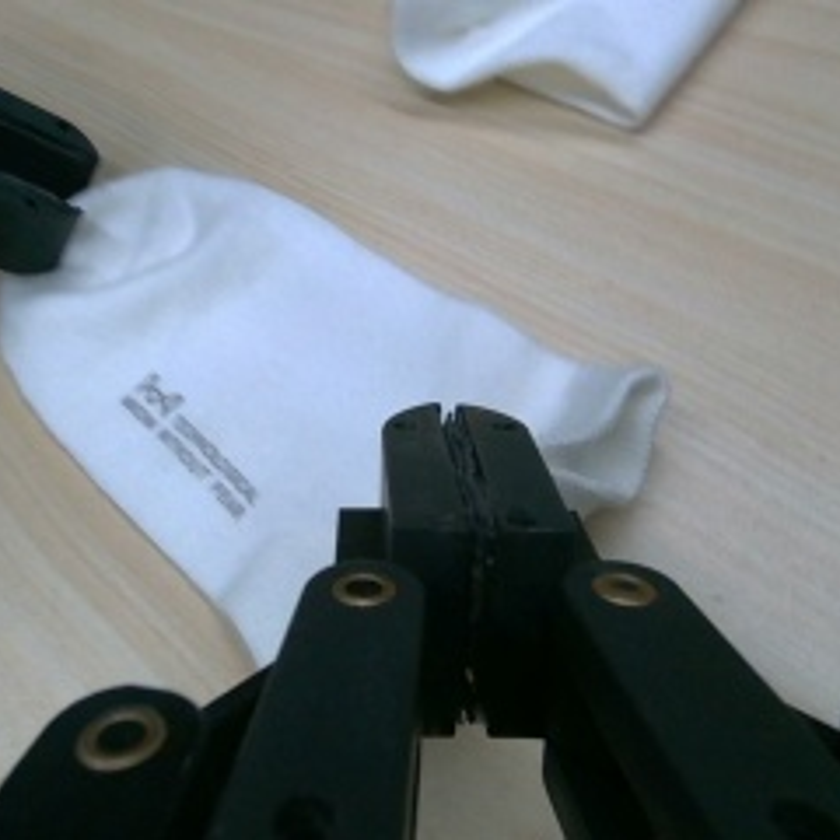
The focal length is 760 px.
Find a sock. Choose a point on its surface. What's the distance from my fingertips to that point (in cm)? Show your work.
Where the fingertips would meet: at (440, 464), depth ≈ 11.2 cm
Sock: at (306, 383), depth ≈ 16.6 cm
Forward = object depth − fingertip depth = 16.6 − 11.2 = 5.4 cm
Right of the fingertips ≈ -2.5 cm
Down from the fingertips ≈ -1.4 cm
Straight-line distance = √(forward² + right² + down²) = √(5.4² + (-2.5)² + (-1.4)²) = 6.1 cm
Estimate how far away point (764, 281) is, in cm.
15.9
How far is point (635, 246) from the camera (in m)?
0.170
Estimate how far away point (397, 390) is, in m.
0.160
